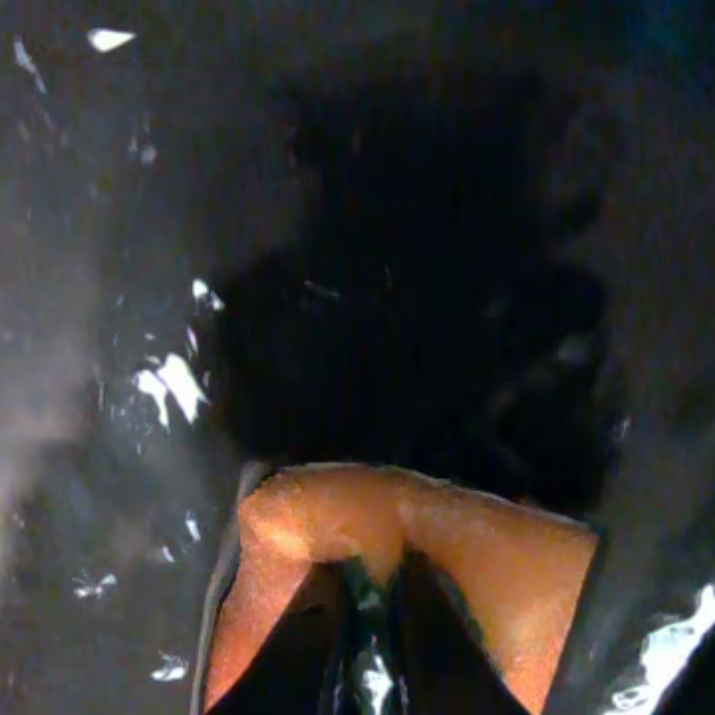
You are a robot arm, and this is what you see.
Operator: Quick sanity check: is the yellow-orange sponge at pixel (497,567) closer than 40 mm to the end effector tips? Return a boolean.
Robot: True
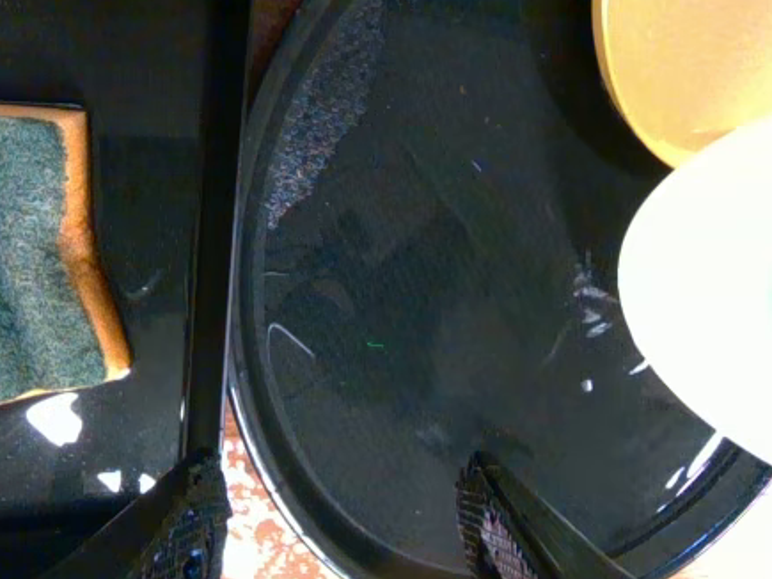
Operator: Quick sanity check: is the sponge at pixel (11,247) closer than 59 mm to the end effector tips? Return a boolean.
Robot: False
